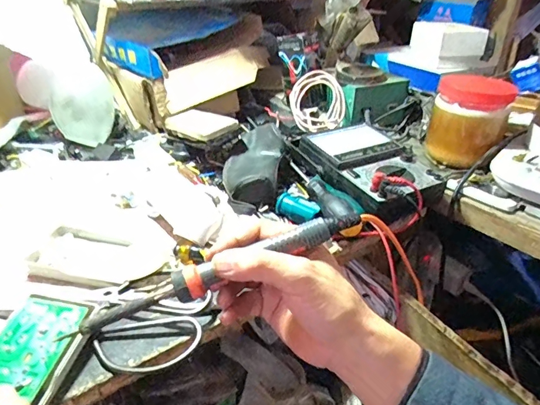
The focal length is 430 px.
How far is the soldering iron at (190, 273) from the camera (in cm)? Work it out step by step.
Opposite edges: (54, 340), (360, 216)
Real size parallel to the image plane ≈ 24.3 cm
Size in the image = √((360 − 54)² + (340 − 216)²) = 330 px
Distance from the camera = focal length × real size ÷ size in the image = 430 × 24.3 ÷ 330 = 31.7 cm
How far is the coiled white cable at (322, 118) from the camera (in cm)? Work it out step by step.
Opposite edges: (318, 69), (318, 132)
Real size parallel to the image plane ≈ 10.0 cm
Size in the image = 132 − 69 = 63 px
Distance from the camera = focal length × real size ÷ size in the image = 430 × 10.0 ÷ 63 = 68.3 cm
